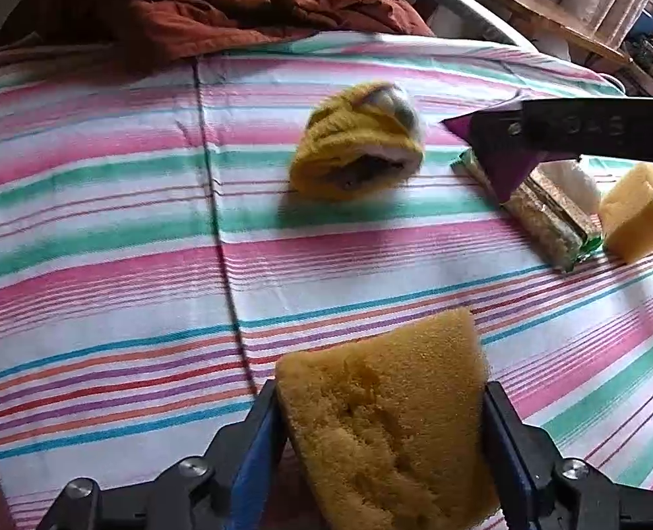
Q: distance between the yellow sponge at 389,447 and the spot at pixel 272,213?
0.123 metres.

I want to know how far the yellow sponge at 389,447 is from the camera.
0.095 metres.

does the camera sit more than 0.25 metres from the spot at pixel 419,142
Return a boolean.
False

Which is more close to camera, the spot at pixel 272,213 or the spot at pixel 117,272?
The spot at pixel 117,272.

Work out how far the spot at pixel 194,362 is from the spot at pixel 485,449.
0.099 metres.

